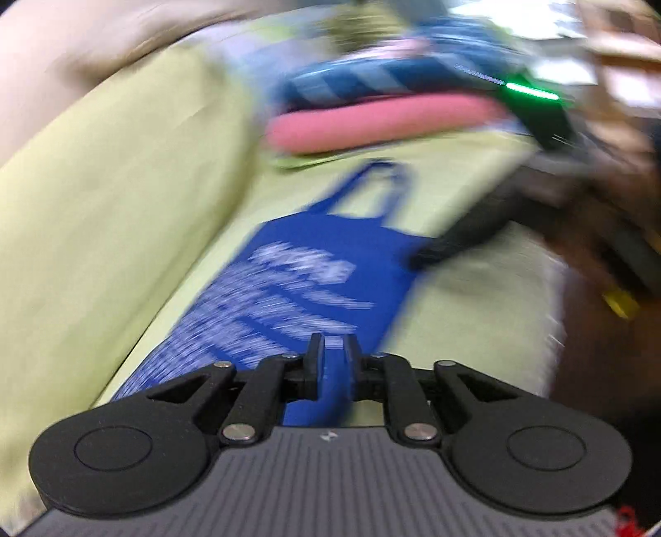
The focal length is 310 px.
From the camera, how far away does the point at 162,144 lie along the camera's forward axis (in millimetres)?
477

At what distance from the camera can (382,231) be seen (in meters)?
0.30

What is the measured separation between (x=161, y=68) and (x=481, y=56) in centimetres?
59.2

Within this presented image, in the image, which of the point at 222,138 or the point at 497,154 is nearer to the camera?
the point at 497,154

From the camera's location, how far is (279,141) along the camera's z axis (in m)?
0.63

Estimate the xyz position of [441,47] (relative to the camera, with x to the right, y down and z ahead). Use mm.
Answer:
(180, -381, 399)

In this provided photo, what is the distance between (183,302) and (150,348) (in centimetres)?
9.5

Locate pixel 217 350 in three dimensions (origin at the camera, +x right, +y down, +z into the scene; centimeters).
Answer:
(-10.5, 6.9, 25.9)

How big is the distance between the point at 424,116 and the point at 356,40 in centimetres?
52.0

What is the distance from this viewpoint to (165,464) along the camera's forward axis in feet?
0.15

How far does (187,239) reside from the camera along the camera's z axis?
0.53 metres

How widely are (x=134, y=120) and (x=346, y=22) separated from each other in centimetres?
65.0

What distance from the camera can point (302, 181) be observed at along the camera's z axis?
0.58 meters

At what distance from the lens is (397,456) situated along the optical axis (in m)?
0.05

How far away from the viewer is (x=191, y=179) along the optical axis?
526mm

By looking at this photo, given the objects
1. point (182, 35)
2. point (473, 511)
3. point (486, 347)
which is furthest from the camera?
point (182, 35)

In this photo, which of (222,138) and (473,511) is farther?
(222,138)

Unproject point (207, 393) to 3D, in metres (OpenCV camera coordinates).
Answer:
(-0.034, 0.032, 0.074)

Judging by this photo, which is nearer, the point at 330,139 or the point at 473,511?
the point at 473,511

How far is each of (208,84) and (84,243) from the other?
0.41m

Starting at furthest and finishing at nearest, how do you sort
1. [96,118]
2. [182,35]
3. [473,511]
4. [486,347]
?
1. [182,35]
2. [96,118]
3. [486,347]
4. [473,511]

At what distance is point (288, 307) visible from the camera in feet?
0.89

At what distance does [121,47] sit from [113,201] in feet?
1.10
